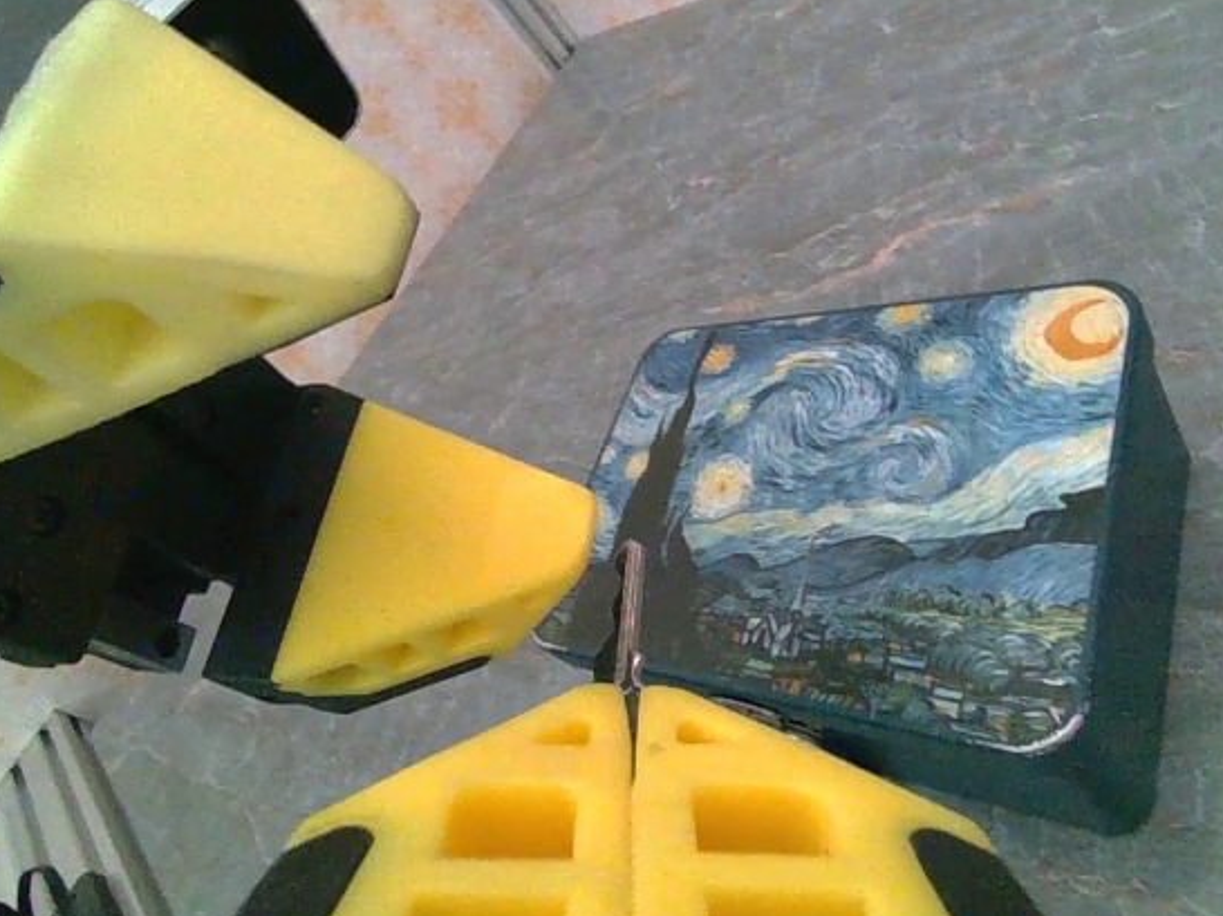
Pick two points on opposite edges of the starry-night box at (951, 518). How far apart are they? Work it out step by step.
Real size: about 18.1 cm
Edge pixels: (611, 430), (1175, 576)
Size in the image = sqrt((1175 - 611)^2 + (576 - 430)^2) = 583 px
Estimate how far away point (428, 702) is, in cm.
41.3
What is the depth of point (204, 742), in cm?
50.9
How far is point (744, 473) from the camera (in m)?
0.272
